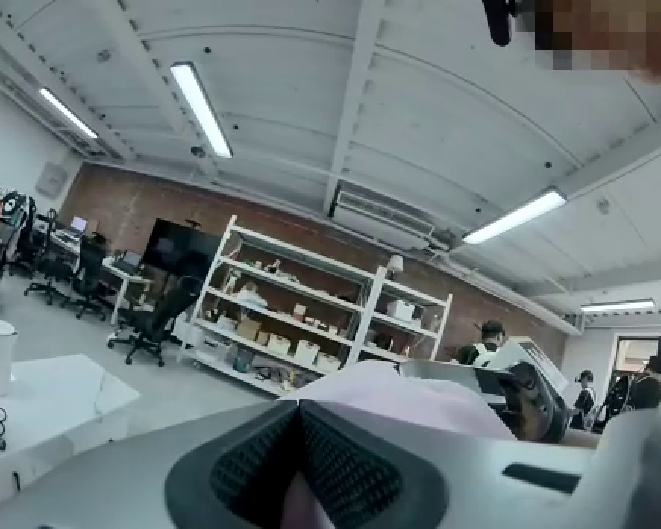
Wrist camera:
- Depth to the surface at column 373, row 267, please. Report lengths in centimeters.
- 379 centimeters
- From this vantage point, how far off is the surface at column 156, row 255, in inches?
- 117 inches
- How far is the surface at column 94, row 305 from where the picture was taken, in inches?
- 96 inches
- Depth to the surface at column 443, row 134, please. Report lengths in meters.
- 1.93 meters
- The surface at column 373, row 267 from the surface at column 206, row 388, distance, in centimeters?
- 300 centimeters
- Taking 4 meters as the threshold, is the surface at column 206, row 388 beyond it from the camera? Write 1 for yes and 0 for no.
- 0
